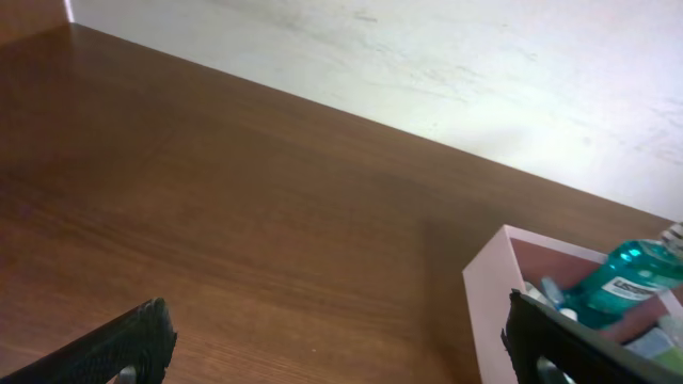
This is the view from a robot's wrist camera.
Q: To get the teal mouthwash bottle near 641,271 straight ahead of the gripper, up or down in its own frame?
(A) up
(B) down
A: (B)
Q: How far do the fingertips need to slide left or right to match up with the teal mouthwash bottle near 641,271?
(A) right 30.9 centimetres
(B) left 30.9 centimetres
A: (A)
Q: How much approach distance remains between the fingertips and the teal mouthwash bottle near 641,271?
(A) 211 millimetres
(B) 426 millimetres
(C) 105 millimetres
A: (A)
